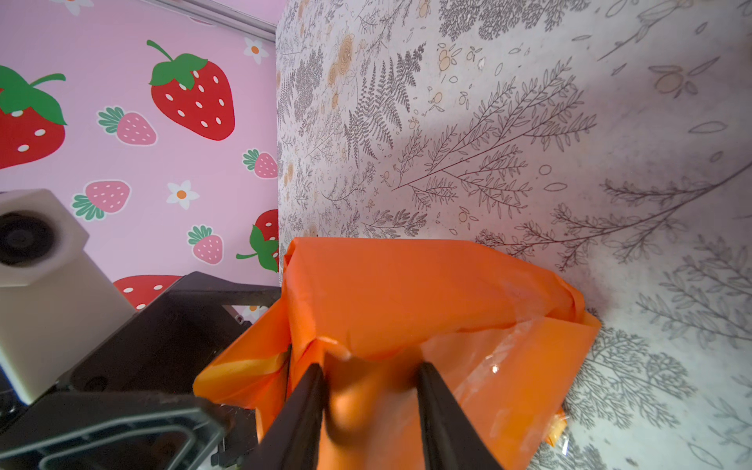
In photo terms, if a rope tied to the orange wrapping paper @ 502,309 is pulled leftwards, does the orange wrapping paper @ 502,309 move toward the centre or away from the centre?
toward the centre
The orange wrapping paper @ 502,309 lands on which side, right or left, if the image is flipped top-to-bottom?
right
